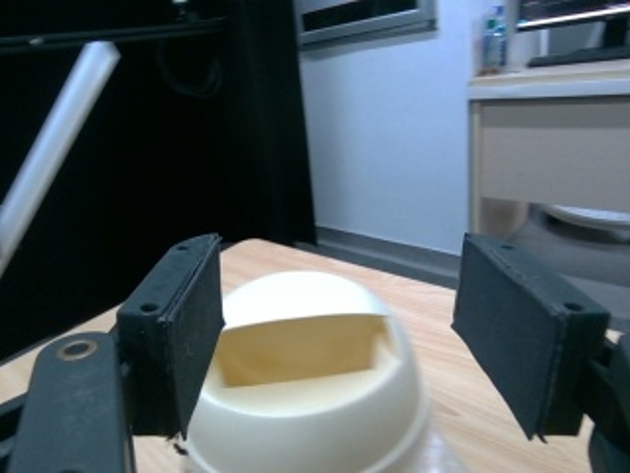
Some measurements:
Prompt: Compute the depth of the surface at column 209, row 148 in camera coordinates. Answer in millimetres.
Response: ~1731 mm.

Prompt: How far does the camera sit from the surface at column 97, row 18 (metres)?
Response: ~1.314 m.

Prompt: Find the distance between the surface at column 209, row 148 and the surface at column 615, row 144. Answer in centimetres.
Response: ~137.3 cm.

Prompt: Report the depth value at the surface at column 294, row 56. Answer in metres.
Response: ~1.538 m.

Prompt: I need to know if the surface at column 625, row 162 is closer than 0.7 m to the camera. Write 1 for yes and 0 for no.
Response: 0

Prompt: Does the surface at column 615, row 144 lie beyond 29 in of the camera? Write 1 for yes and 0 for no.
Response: 1

